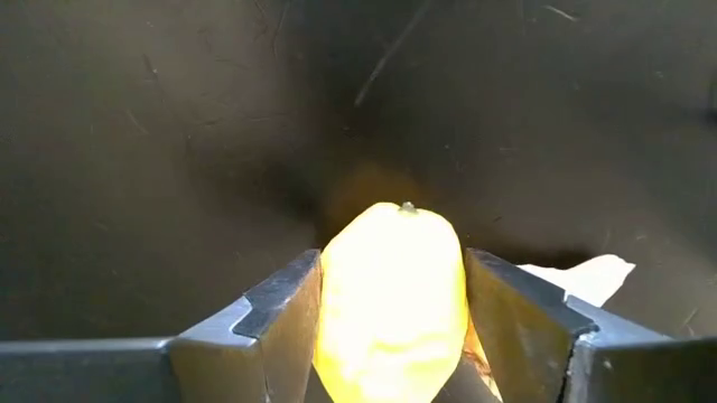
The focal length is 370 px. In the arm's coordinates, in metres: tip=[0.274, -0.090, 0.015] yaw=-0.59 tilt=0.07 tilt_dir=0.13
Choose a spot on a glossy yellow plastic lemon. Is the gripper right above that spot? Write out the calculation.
Glossy yellow plastic lemon: at (391, 293)
Spot straight below the gripper: (401, 264)
Error right in the image ~ -0.005 m
Error up in the image ~ -0.002 m
Image right, in the arm's axes = (cos(yaw), sin(yaw)) = (cos(-0.59), sin(-0.59)) = (0.831, -0.556)
Image up, in the arm's axes = (-sin(yaw), cos(yaw)) = (0.556, 0.831)
Move = error right * image right + error up * image up = -0.005 * (0.831, -0.556) + (-0.002) * (0.556, 0.831) = (-0.005, 0.001) m
New position = tip + move = (0.274, -0.090) + (-0.005, 0.001) = (0.269, -0.089) m
Distance to move = sqrt((-0.005)**2 + 0.001**2) = 0.005 m
Lined up (within 0.02 m)? 0.005 < 0.02, so yes
